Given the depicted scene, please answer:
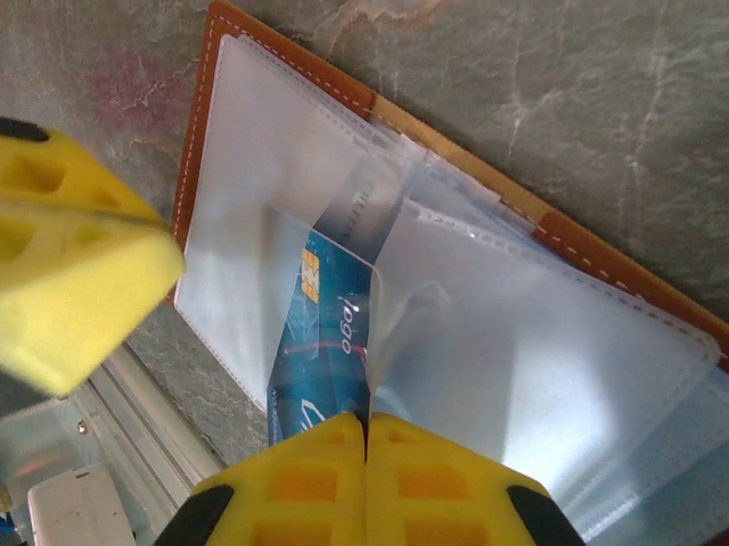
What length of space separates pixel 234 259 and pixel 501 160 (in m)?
0.087

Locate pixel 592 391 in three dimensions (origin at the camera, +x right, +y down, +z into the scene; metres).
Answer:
(0.038, 0.021, 0.076)

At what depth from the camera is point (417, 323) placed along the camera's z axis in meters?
0.094

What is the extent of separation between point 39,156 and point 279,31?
6.3 cm

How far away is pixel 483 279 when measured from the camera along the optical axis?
0.084m

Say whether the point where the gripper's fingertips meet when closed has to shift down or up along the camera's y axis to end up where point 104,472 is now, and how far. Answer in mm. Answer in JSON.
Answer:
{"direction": "down", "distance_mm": 88}

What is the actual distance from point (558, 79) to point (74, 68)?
8.44 inches

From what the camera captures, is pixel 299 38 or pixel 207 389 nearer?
pixel 299 38

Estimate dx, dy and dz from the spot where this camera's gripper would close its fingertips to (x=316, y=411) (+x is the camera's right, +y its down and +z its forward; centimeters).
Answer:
(-1.3, -0.1, 1.2)

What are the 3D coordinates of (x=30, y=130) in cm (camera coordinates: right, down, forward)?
(-7.6, -3.1, 9.8)

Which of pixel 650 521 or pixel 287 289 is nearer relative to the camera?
pixel 650 521

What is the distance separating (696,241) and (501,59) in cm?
4.4

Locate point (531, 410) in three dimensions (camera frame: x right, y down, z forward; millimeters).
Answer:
(30, 26, 83)

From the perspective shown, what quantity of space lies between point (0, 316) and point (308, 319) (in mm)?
56

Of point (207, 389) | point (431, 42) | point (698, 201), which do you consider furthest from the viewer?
point (207, 389)

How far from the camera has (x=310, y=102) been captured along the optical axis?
0.104 m

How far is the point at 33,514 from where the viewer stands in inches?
9.47

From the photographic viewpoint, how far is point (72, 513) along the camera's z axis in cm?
24.3

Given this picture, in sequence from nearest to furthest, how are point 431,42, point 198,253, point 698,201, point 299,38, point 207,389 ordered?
1. point 698,201
2. point 431,42
3. point 299,38
4. point 198,253
5. point 207,389

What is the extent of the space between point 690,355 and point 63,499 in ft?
1.010

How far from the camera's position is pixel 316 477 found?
0.225 feet

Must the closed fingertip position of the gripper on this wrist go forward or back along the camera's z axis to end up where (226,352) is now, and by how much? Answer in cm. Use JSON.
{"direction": "forward", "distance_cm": 5.8}

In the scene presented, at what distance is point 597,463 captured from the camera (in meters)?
0.077

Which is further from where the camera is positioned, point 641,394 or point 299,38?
point 299,38

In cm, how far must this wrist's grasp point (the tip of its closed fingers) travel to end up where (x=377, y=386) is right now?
1.1

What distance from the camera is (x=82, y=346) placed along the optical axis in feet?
0.293

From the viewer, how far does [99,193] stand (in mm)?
94
